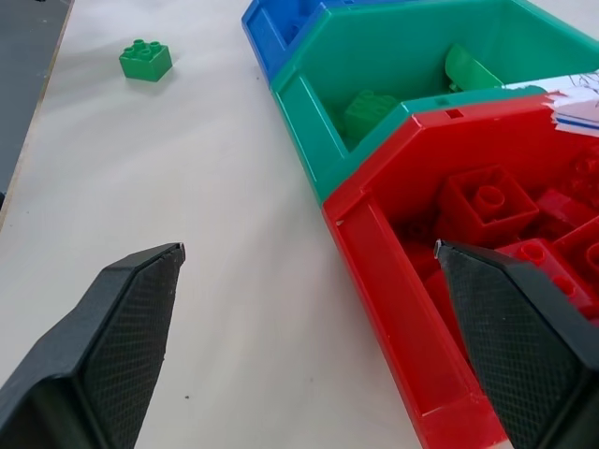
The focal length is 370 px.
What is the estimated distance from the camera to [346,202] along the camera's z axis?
172 millimetres

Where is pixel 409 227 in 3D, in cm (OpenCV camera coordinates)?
(6.0, 0.2, 19.2)

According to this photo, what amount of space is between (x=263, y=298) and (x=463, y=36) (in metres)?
0.231

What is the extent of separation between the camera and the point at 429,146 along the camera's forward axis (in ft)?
0.514

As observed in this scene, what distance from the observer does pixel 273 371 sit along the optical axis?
0.561ft

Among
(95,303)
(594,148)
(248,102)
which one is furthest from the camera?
(248,102)

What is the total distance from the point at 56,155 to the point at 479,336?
282 millimetres

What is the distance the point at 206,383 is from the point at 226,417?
0.018 metres

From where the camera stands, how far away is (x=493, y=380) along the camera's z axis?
0.247 ft

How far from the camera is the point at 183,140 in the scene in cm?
27.0

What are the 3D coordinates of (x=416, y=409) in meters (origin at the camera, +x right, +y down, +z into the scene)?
(0.040, 0.061, 0.120)

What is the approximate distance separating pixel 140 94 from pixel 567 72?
1.018 feet

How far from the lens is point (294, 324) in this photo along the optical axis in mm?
186

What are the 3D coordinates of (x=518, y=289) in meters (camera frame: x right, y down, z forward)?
(0.042, 0.012, 0.069)

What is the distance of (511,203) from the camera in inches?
6.78

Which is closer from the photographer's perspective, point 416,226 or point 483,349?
point 483,349

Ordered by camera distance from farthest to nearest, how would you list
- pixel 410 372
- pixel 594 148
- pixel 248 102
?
pixel 248 102 > pixel 594 148 > pixel 410 372

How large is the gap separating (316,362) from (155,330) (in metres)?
0.111

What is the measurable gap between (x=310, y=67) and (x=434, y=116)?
0.116m

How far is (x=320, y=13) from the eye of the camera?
0.750 ft

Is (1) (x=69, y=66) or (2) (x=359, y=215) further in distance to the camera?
(1) (x=69, y=66)

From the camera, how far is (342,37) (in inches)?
9.18
